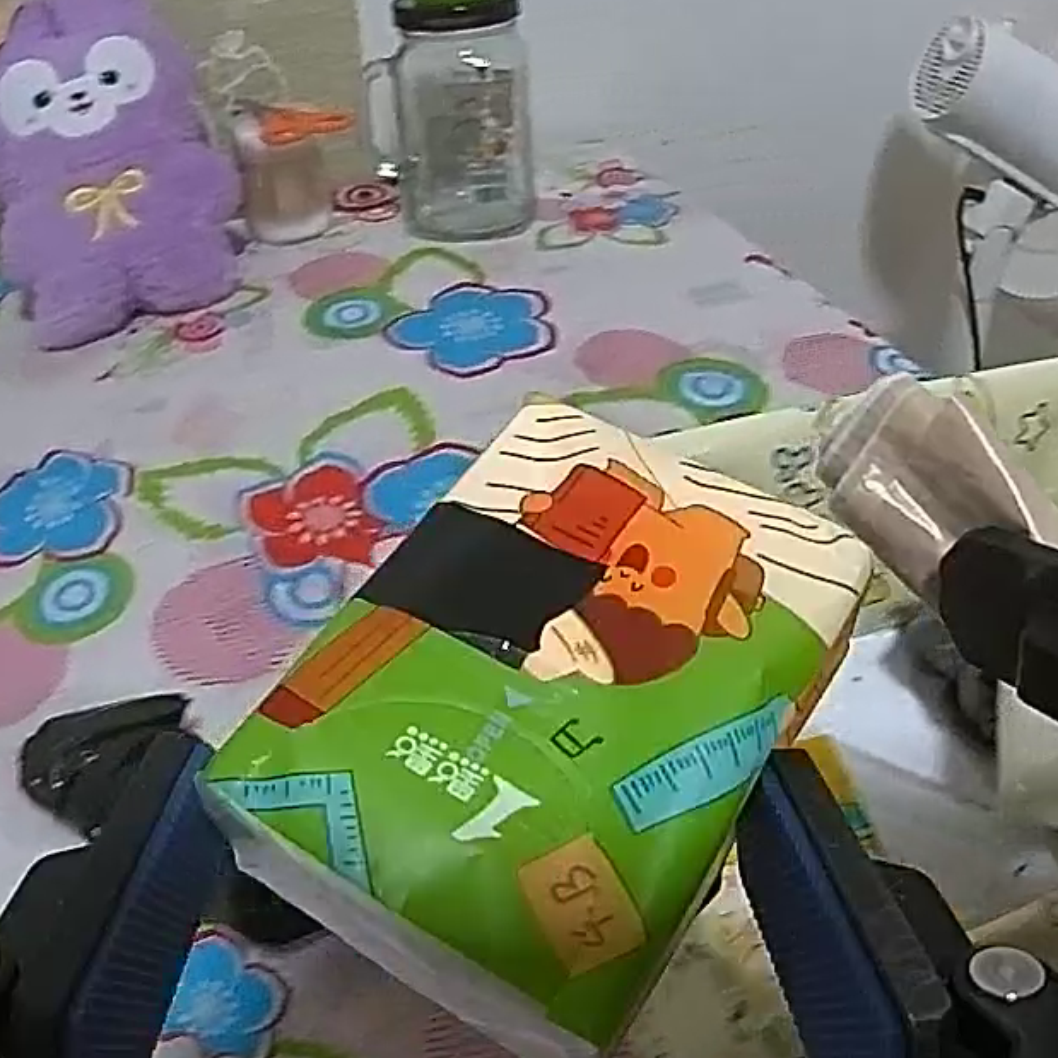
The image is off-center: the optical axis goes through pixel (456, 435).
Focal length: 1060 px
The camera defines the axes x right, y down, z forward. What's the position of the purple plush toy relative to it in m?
(-0.201, -0.170, 0.520)

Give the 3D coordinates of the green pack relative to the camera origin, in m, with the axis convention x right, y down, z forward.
(0.003, 0.029, 0.107)

